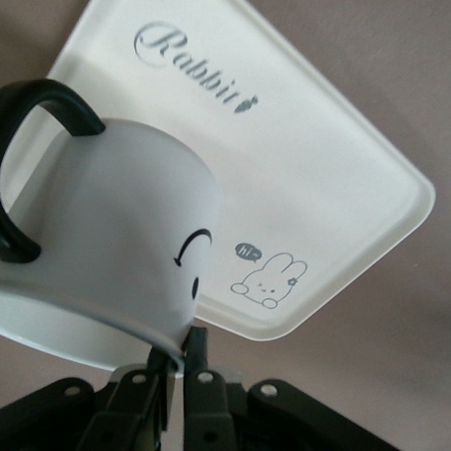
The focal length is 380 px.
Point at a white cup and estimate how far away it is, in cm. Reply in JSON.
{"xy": [117, 203], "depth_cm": 12.8}
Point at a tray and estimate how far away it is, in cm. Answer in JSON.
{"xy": [170, 53], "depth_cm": 22.9}
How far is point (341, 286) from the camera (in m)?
0.364
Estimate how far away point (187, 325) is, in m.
0.139
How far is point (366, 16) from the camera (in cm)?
23.7
